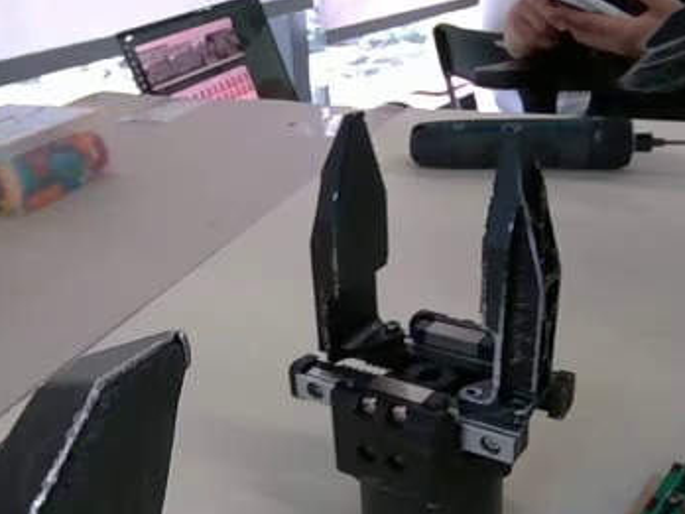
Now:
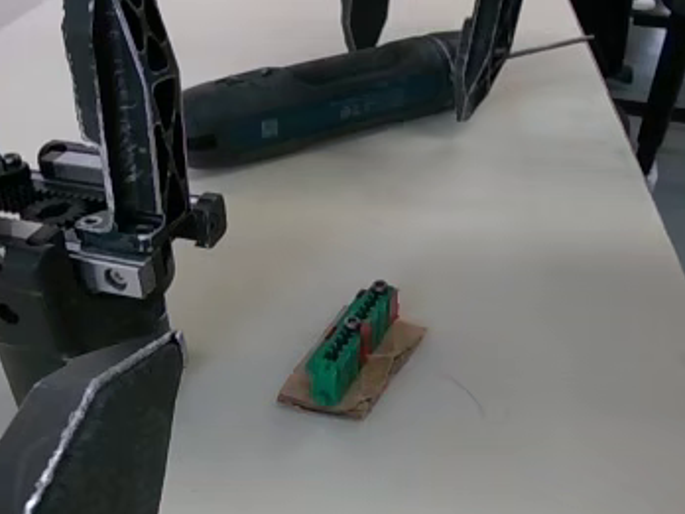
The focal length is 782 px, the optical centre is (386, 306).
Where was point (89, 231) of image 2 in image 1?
[470, 401]
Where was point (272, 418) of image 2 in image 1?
out of view
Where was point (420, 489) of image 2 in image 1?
out of view
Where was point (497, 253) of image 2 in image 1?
out of view
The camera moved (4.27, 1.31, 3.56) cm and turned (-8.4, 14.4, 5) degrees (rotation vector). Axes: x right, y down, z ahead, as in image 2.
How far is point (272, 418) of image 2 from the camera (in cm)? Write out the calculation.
In image 1: out of view, so can't triangulate
Depth ≈ 24.3 cm
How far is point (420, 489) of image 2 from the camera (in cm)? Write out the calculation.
In image 1: out of view, so can't triangulate
Depth ≈ 21.9 cm
